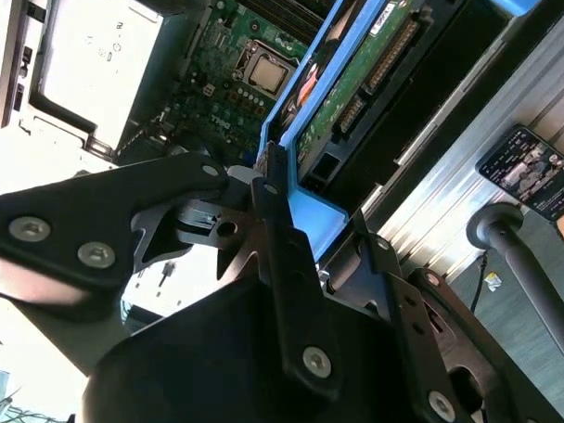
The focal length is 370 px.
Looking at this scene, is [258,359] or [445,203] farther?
[445,203]

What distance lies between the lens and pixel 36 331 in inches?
2.43

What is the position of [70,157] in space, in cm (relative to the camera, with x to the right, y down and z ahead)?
(-19.7, -5.1, 33.8)

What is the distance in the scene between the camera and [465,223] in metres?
0.554

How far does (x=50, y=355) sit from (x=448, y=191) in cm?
54.6

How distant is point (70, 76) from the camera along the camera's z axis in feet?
1.023

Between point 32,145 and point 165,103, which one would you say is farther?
point 165,103

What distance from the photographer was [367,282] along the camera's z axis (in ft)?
0.362

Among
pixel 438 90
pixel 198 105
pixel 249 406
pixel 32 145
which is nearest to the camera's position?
pixel 249 406

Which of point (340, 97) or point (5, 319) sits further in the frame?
point (340, 97)

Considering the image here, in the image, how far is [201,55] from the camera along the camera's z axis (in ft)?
1.421

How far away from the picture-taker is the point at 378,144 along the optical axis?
12.3 cm

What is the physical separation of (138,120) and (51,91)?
0.081 metres

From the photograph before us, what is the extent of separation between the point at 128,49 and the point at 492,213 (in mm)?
515

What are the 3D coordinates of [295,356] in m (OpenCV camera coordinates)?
(0.002, 0.025, 0.063)

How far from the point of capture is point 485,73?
283 mm

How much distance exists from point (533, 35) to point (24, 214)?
1.095 ft

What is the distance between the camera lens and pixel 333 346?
6.9cm

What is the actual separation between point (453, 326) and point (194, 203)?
8.0 cm

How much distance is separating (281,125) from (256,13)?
0.260 m

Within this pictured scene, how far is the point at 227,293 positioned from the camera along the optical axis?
0.253ft

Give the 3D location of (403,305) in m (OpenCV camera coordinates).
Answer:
(0.030, 0.023, 0.091)

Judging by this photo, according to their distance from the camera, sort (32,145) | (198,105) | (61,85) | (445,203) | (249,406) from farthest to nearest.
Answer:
(445,203) > (198,105) > (32,145) > (61,85) > (249,406)
